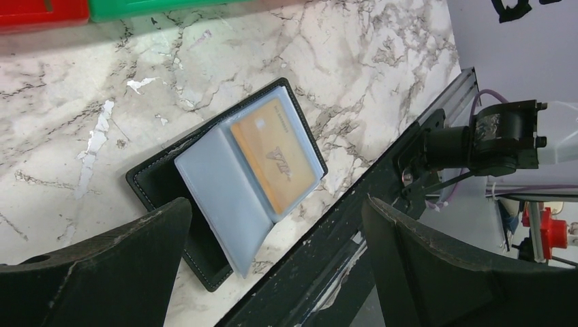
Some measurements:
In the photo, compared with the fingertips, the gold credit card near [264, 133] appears higher.
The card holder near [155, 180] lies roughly 0.089 meters from the fingertips.
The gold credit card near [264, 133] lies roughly 0.104 meters from the fingertips.
